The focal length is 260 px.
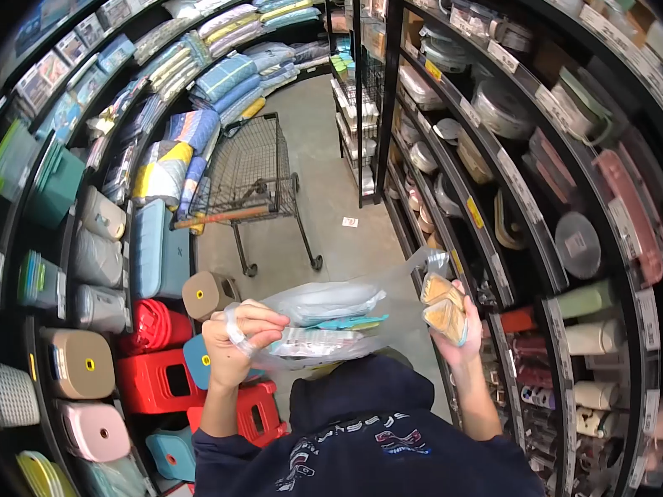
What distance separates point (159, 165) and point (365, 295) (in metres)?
1.822

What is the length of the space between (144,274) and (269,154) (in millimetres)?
1132

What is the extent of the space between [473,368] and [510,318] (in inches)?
15.21

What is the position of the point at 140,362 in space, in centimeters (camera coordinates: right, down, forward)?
(-95.7, 54.6, 91.5)

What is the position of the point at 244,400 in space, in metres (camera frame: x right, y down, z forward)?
(-0.457, 0.766, 1.092)

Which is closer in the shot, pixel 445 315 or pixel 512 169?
pixel 445 315

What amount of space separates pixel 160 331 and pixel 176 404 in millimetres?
425

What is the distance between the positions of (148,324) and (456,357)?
1463 mm

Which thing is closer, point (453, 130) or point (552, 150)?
point (552, 150)

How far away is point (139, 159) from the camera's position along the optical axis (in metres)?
1.449

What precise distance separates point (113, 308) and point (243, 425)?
88.1 centimetres

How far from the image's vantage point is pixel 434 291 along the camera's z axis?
0.355 metres

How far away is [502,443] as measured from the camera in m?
0.277

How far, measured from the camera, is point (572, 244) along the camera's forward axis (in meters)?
0.318

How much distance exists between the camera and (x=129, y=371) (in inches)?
34.99

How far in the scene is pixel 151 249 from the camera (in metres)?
1.320

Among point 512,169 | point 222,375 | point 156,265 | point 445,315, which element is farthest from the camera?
point 156,265

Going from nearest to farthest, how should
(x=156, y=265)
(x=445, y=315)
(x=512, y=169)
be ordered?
1. (x=445, y=315)
2. (x=512, y=169)
3. (x=156, y=265)

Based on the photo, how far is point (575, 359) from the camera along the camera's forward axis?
0.331 meters

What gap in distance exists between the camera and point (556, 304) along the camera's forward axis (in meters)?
0.388

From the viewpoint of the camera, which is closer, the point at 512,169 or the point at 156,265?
the point at 512,169

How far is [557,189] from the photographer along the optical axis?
1.263ft

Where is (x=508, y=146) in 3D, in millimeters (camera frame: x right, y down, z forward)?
(439, -263, 498)
